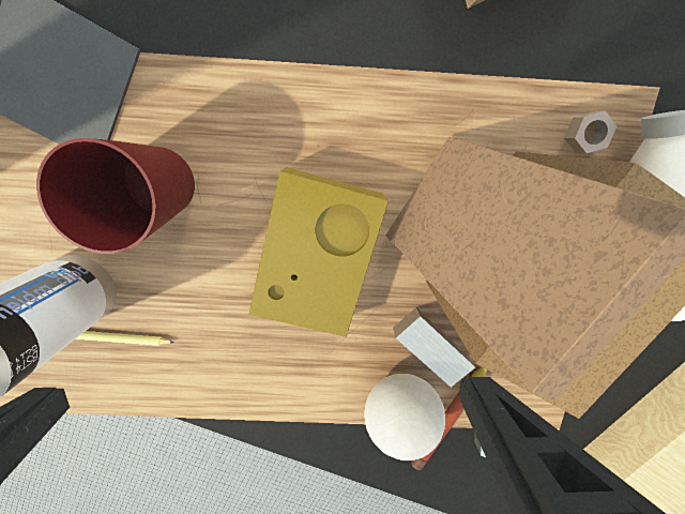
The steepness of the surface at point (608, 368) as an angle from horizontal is 0 degrees.
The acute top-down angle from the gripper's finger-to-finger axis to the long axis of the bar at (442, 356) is 45 degrees.
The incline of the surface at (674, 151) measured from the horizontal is 39 degrees.
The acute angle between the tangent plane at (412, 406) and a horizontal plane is 52 degrees.
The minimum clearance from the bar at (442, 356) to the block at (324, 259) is 4 centimeters.
